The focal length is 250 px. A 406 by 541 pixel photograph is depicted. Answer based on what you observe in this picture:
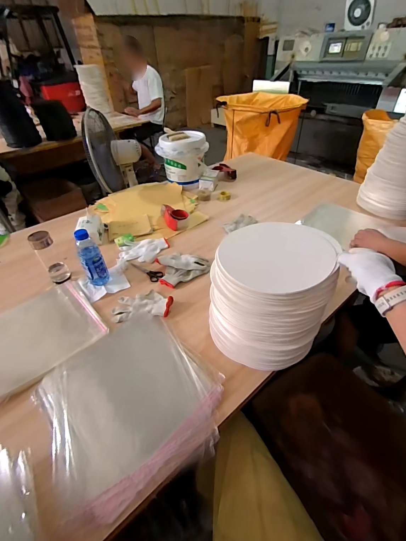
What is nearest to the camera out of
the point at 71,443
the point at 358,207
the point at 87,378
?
the point at 71,443

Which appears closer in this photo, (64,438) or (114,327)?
(64,438)

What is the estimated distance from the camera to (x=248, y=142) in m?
2.29

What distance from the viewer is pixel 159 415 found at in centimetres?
55.8

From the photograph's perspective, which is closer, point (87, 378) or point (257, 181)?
point (87, 378)

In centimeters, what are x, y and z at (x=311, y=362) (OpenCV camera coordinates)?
(44.6, 38.1, 103.9)

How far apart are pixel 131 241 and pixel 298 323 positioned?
2.427 feet

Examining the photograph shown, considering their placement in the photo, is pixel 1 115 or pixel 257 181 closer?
pixel 257 181

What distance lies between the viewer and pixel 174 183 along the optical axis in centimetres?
140.8

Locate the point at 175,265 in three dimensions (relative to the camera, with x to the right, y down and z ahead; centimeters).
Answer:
(-9.7, -1.8, 89.8)

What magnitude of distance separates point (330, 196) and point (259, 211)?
0.39m

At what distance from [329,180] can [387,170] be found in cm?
32.0

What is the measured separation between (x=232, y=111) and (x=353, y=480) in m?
2.50

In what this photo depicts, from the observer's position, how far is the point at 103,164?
1378 millimetres

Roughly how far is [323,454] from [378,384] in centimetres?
62.9

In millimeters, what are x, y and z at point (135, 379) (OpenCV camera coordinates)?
(-168, 269, 622)

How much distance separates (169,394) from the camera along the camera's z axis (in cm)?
58.9

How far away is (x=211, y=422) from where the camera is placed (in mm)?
543

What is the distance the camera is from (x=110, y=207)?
1.22 m

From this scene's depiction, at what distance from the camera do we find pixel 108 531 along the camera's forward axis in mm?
431

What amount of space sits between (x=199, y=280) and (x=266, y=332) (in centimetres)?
37.7

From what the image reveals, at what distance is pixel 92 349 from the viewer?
0.68 metres

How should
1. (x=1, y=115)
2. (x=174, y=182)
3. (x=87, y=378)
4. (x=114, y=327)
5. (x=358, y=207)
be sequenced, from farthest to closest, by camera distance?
(x=1, y=115)
(x=174, y=182)
(x=358, y=207)
(x=114, y=327)
(x=87, y=378)
